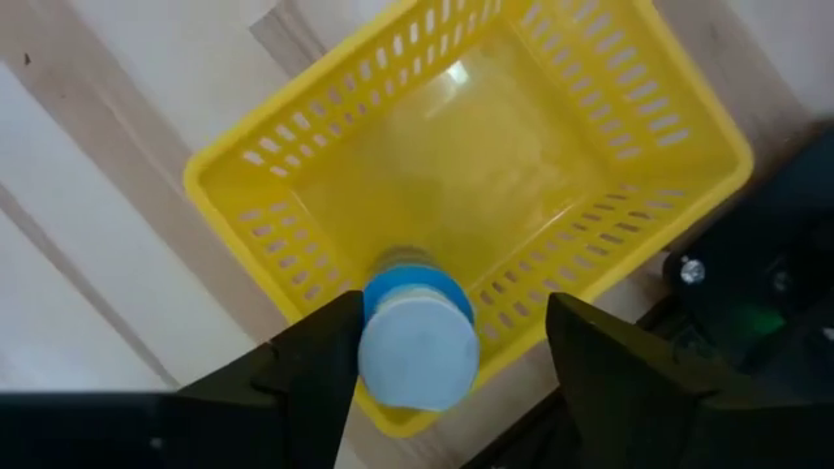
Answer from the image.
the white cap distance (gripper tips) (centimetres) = 2.1
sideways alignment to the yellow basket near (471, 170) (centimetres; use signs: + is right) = 1.4
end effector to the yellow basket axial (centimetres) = 9.3
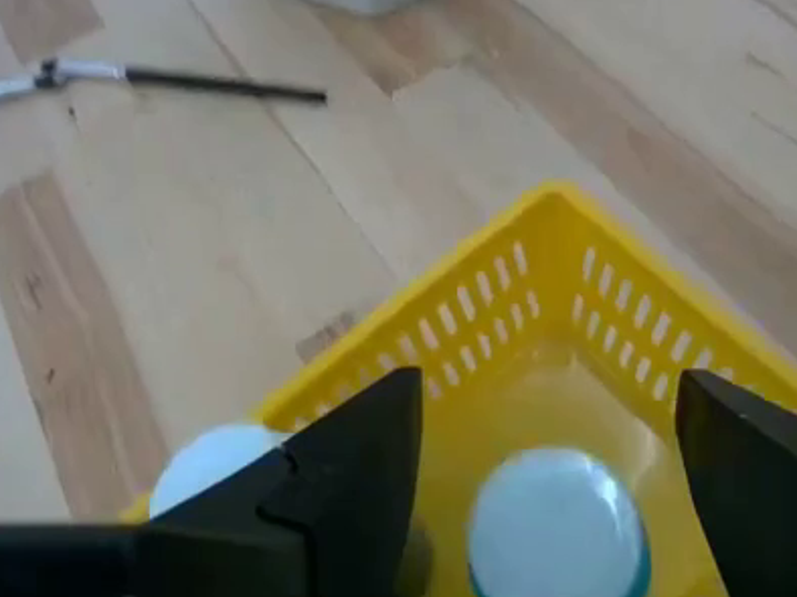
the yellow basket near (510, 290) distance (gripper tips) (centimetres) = 9.0
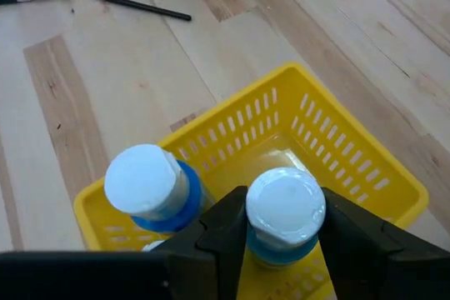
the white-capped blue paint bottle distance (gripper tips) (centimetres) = 2.3
